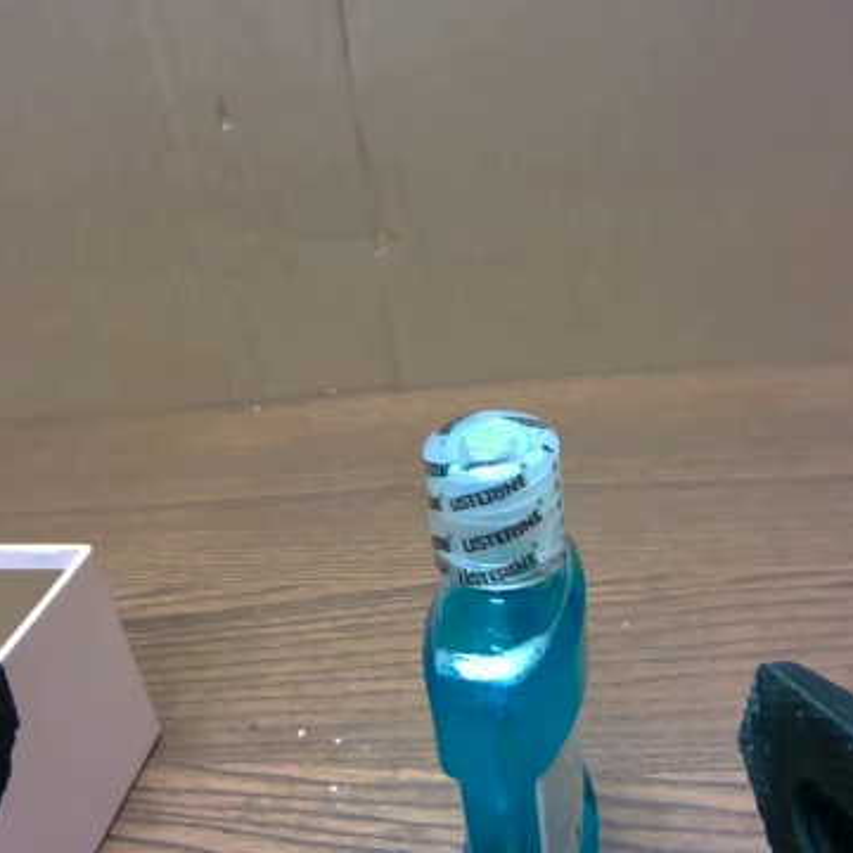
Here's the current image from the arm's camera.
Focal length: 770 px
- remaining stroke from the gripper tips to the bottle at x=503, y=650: 5.3 cm.
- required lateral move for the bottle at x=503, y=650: Right.
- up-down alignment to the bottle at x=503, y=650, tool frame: Down: 3.7 cm.
